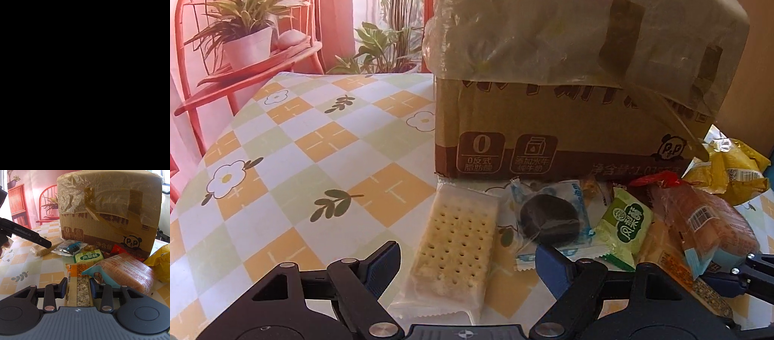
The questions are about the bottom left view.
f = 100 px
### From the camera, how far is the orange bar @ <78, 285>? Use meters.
about 0.118 meters

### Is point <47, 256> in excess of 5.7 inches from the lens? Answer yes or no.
yes

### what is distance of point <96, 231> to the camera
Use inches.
about 10.0 inches

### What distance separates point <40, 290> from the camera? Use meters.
about 0.082 meters

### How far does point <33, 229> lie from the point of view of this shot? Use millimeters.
about 507 millimeters

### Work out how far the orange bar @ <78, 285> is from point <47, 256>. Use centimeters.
about 17.4 centimeters

